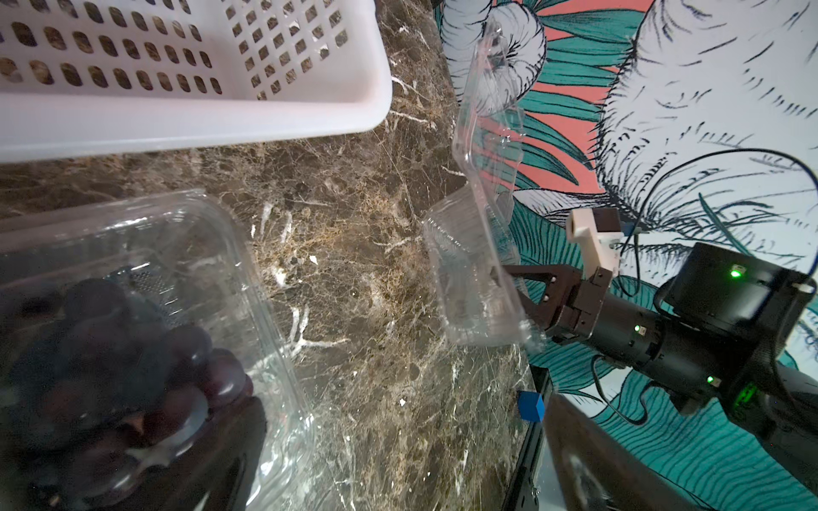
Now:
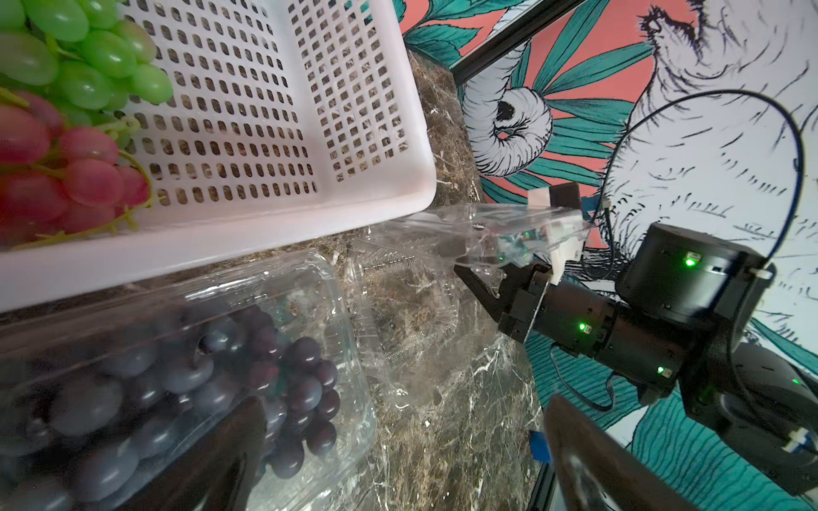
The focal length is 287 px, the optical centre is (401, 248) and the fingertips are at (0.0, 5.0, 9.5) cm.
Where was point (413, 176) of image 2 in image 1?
[358, 82]
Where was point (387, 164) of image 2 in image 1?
[322, 68]
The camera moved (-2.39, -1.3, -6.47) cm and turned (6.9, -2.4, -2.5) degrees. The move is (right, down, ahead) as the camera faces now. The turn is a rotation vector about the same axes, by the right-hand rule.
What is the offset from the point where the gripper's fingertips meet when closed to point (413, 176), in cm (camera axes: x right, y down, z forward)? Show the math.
Same point in image 1: (358, 82)
Lens distortion: small
Corrected for the turn = (358, 82) rotated by (-6.9, 2.4, 2.5) degrees = (378, 125)
Shift in y = 125 - 176 = -51 px
Pixels from centre = 125 - 248 = -123 px
Depth = (focal length × move down - pixels from centre × move ahead) / shift = (287 × (-1.3) - (-123) × (-6.47)) / (-51) = (-373.1 - 795.81) / (-51) = -1168.91 / (-51) = 22.9 cm
Right of the camera ≈ 0.9 cm
Down from the camera ≈ -5.3 cm
Offset = (right, down, depth) - fingertips = (0.9, -5.3, 22.9) - (0.0, 5.0, 9.5) = (0.9, -10.3, 13.4) cm
Would the fingertips close on that exact spot? no
